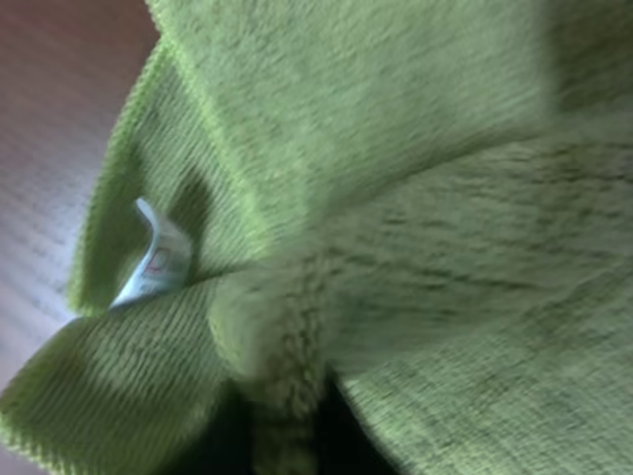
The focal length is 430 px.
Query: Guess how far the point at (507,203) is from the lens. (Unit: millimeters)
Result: Roughly 120 mm.
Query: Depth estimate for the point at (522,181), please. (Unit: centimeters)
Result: About 12.0 cm.
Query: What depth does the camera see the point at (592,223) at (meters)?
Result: It's 0.122 m away.
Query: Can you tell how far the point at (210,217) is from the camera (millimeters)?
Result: The depth is 128 mm.
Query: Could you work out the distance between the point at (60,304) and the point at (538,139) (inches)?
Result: I'd say 6.1 in.
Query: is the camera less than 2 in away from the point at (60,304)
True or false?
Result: False
